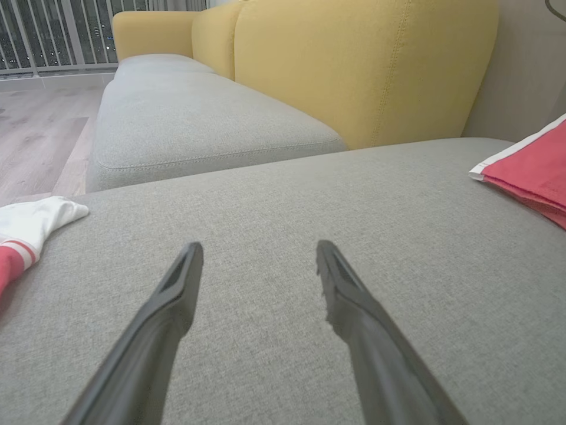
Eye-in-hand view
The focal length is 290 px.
From where the picture was taken, point 375,66 is about 63.6 centimeters away.
Measured from the camera, point 278,284 is 20.3 centimeters away.
The camera's distance to point 542,258 is greater than its distance to point 8,400 by 12.9 centimeters.
Straight-line distance, point 8,400 to point 278,284: 16.3 centimeters.
Given point 447,259 and point 387,74, the farther one from the lens is point 387,74.
The depth of point 413,139 is 71.4 centimeters.
